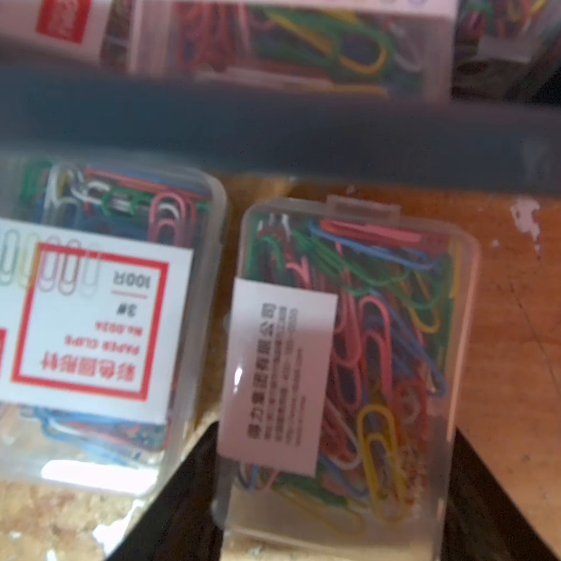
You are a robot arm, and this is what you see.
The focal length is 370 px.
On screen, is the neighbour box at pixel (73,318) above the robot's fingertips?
yes
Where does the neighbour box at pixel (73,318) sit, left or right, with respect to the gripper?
left
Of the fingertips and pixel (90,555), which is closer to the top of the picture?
the fingertips
